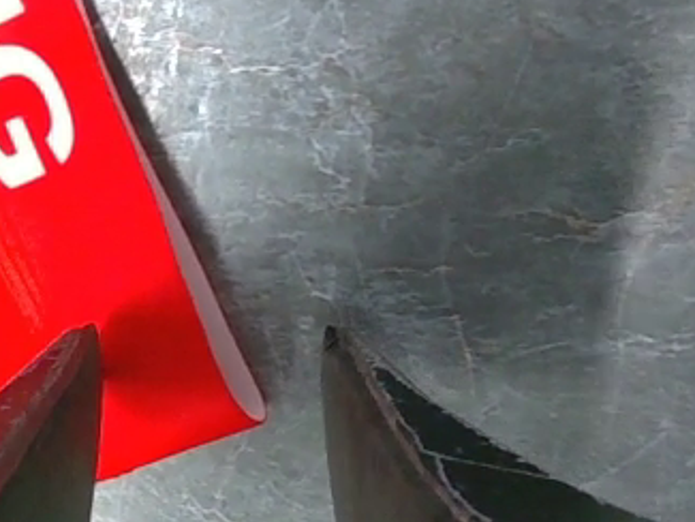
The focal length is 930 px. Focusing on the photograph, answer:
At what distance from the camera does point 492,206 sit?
0.144m

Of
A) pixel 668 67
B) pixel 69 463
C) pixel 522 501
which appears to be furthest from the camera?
pixel 668 67

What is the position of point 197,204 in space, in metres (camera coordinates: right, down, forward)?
(-0.025, -0.009, 0.151)

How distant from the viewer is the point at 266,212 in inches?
5.90

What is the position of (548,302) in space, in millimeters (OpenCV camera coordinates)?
(30, 6, 147)

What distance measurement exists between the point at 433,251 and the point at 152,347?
0.049 metres

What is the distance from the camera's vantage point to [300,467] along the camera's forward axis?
162 mm

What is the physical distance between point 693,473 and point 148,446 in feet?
0.290

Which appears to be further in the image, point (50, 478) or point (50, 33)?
point (50, 33)

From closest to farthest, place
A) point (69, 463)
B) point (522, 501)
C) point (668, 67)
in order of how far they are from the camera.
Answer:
point (522, 501) → point (69, 463) → point (668, 67)

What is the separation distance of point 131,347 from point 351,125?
5.3cm

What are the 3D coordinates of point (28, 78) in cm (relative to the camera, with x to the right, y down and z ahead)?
(-5.2, -3.0, 14.5)

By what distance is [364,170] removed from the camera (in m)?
0.146

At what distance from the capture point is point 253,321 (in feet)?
0.512

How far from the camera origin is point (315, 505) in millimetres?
164

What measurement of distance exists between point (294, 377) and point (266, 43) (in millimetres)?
56

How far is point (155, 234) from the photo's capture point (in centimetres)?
14.9

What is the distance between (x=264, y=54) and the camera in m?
0.143

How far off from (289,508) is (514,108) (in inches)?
3.10

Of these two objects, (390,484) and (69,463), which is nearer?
(390,484)

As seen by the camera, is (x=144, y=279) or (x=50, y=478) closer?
(x=50, y=478)

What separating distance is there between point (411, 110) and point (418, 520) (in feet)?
0.256

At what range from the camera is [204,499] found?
167mm
